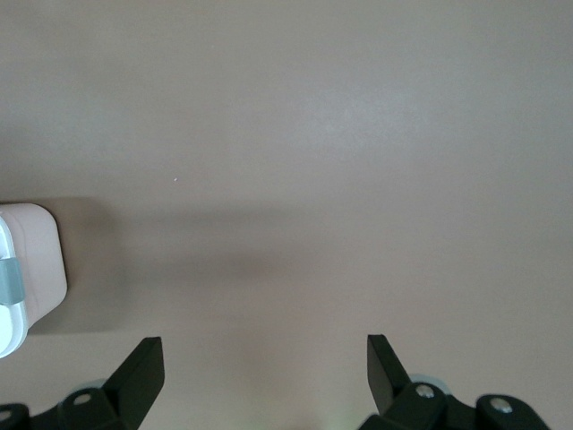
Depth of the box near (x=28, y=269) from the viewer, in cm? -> 52.2 cm
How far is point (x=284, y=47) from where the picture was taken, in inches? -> 21.9 in
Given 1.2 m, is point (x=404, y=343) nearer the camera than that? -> yes
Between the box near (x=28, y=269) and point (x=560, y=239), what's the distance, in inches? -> 34.2 in
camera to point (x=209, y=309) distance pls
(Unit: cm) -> 64.1 cm
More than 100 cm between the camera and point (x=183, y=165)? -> no
